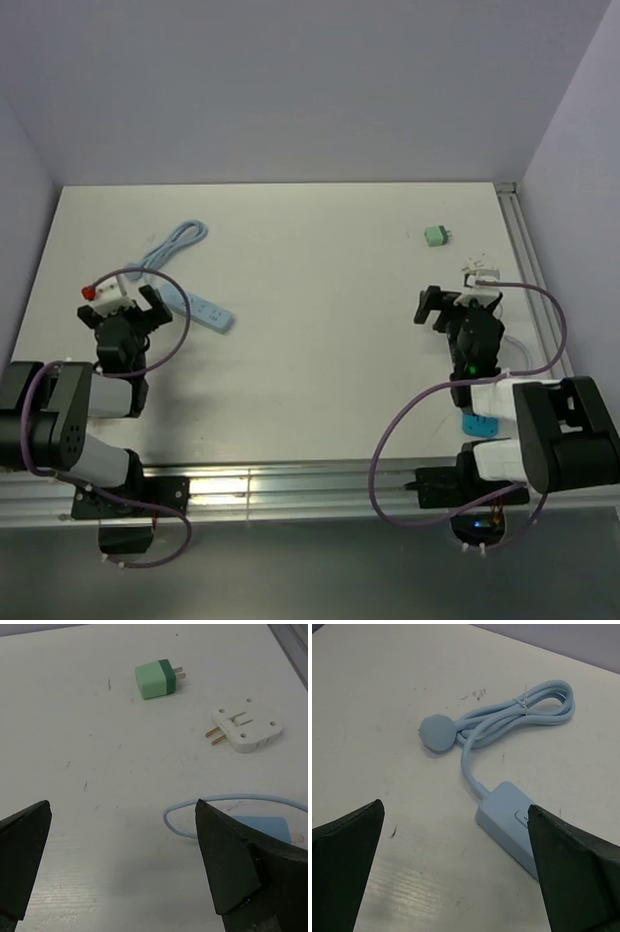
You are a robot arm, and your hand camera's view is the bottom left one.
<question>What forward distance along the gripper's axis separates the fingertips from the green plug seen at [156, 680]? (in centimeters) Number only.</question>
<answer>20.4</answer>
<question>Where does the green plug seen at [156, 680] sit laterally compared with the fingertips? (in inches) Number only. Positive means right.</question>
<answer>1.4</answer>
